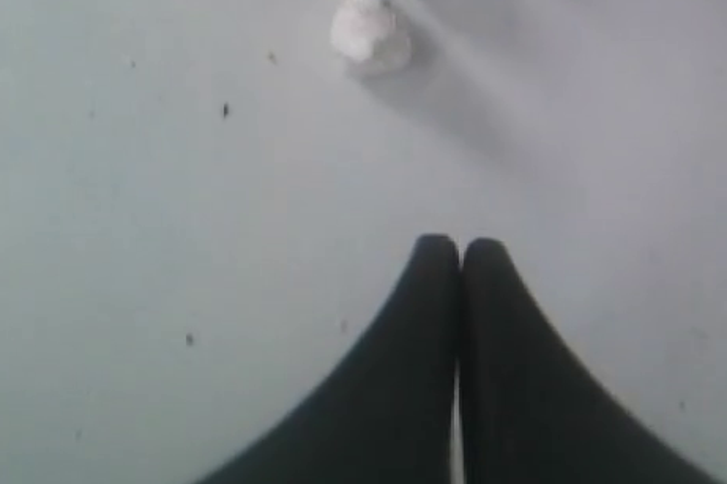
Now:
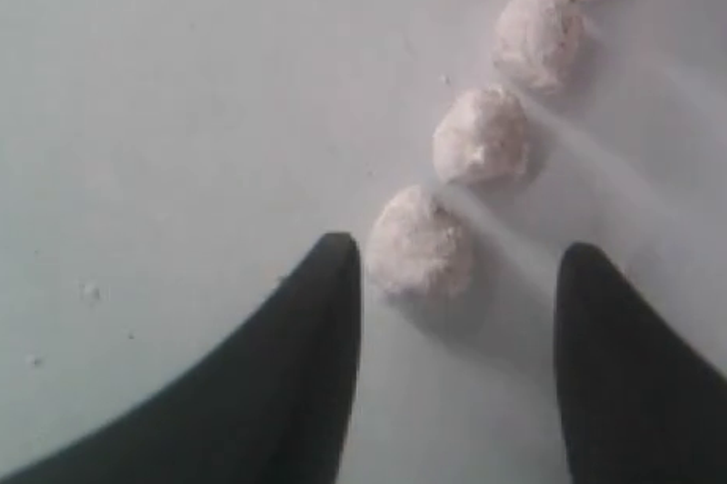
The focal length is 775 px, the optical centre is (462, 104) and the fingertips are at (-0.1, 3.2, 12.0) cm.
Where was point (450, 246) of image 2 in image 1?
[392, 29]
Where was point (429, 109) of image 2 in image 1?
out of view
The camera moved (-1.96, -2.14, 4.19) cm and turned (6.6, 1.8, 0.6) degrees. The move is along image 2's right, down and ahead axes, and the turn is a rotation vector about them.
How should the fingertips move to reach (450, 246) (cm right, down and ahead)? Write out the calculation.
In image 1: (392, 29)
Lens distortion: small
With the camera's turn undone = (392, 29) rotated by (-6.6, -1.8, -0.6) degrees = (367, 119)
Disparity in y = 119 - 246 = -127 px
Pixels from centre = 119 - 104 = 15 px
Depth = (focal length · move down - pixels from centre · move ahead) / disparity = (775 · (-2.14) - 15 · 4.19) / (-127) = (-1658.5 - 62.85) / (-127) = -1721.35 / (-127) = 13.6 cm
Right of the camera = (x - centre x) · depth / focal length = (450 - 462) · 13.6 / 775 = -0.2 cm
Down from the camera = (y - centre y) · depth / focal length = (246 - 104) · 13.6 / 775 = 2.5 cm
Offset = (right, down, depth) - fingertips = (-0.2, 2.5, 13.6) - (-0.1, 3.2, 12.0) = (-0.1, -0.7, 1.6) cm
Would the fingertips close on that exact spot? no
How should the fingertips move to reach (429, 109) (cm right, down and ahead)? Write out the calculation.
In image 1: out of view, so can't triangulate
Estimated depth ≈ 14.4 cm
Right of the camera = (x - centre x) · depth / focal length = (429 - 462) · 14.4 / 775 = -0.6 cm
Down from the camera = (y - centre y) · depth / focal length = (109 - 104) · 14.4 / 775 = 0.1 cm
Offset = (right, down, depth) - fingertips = (-0.6, 0.1, 14.4) - (-0.1, 3.2, 12.0) = (-0.5, -3.1, 2.4) cm
Would the fingertips close on that exact spot? no
